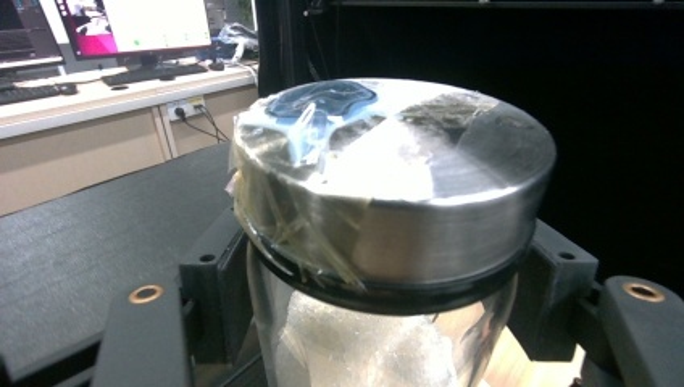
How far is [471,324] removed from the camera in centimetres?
6.9

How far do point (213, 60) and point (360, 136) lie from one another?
78.00 inches

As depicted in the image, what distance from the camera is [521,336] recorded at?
84 mm

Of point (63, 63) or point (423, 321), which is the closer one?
point (423, 321)

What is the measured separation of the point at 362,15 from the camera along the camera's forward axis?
1.265 m

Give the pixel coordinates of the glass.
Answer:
(363, 345)

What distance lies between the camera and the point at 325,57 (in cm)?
141.5

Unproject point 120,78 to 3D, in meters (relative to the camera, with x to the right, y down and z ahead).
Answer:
(-0.952, -0.498, 1.502)

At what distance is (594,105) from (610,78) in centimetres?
7.5

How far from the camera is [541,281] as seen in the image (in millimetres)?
76

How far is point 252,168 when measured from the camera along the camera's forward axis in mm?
64

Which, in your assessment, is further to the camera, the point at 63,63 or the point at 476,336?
the point at 63,63

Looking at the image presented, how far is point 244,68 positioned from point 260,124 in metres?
1.840

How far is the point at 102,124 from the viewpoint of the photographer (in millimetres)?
1335

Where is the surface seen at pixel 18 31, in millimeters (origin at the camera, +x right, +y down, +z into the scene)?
(-1272, -641, 1378)

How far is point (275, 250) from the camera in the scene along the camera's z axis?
0.066 metres

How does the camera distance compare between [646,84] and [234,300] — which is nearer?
[234,300]

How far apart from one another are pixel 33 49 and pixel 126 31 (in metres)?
0.358
